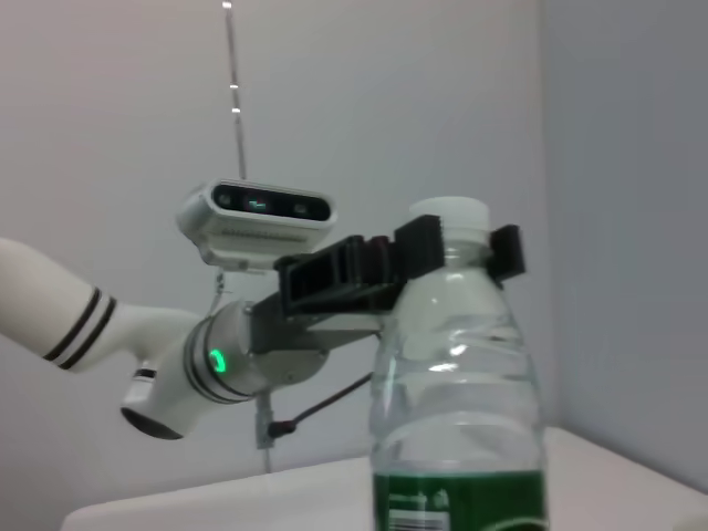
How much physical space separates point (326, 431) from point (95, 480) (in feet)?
0.86

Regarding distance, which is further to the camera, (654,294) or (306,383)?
(306,383)

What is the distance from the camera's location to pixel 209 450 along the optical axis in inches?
30.66

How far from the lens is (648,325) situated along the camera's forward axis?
0.71 meters

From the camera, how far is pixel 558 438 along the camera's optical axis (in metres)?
0.84

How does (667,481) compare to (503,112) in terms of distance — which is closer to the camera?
(667,481)

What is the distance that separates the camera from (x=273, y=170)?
0.78m

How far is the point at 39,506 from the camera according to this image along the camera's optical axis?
0.73 metres

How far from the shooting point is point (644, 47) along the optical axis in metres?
0.69

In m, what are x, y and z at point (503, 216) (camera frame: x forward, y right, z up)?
(0.865, 0.184, 0.066)

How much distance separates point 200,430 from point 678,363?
519 millimetres

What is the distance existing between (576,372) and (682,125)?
1.137 ft

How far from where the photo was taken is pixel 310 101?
788 millimetres

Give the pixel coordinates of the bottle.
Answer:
(460, 409)

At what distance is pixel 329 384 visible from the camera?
2.669ft

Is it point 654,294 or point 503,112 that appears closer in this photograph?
point 654,294

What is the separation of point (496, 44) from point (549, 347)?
0.40m

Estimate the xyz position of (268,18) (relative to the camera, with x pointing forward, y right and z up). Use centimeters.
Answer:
(77.3, -10.7, 28.5)
